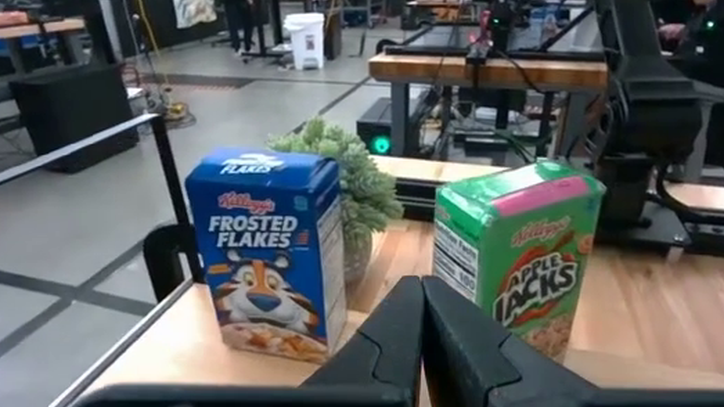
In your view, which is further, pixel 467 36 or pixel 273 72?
pixel 273 72

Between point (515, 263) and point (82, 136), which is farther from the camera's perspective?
point (82, 136)

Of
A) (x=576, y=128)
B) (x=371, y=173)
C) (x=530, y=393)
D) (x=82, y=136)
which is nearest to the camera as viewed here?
(x=530, y=393)

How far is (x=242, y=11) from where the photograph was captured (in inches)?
198.01

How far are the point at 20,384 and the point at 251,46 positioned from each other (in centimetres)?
468.6

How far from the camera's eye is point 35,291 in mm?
1783

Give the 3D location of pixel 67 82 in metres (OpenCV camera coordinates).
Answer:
(-1.735, -0.713, 2.735)

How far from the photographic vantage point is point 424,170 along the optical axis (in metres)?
0.644

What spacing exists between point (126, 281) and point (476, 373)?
2.029 metres

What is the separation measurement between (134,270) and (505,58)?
1654mm

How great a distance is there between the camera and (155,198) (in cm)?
250.5

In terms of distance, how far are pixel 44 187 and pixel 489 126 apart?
2630 mm

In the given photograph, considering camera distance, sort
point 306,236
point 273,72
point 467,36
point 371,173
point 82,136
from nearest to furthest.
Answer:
point 306,236 < point 371,173 < point 467,36 < point 82,136 < point 273,72

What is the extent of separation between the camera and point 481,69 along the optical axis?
4.538ft

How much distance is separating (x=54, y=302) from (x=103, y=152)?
157.7cm

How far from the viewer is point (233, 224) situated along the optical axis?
0.244 metres

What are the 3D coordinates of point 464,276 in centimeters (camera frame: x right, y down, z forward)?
(4.8, 3.4, 20.6)

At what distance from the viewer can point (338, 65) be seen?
5.104 metres

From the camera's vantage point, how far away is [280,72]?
199.49 inches

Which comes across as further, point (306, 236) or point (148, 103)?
point (148, 103)

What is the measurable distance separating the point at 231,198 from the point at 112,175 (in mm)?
2943

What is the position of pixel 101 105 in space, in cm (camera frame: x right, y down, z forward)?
(-167.0, -62.6, 297.3)

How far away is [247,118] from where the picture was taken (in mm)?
3712
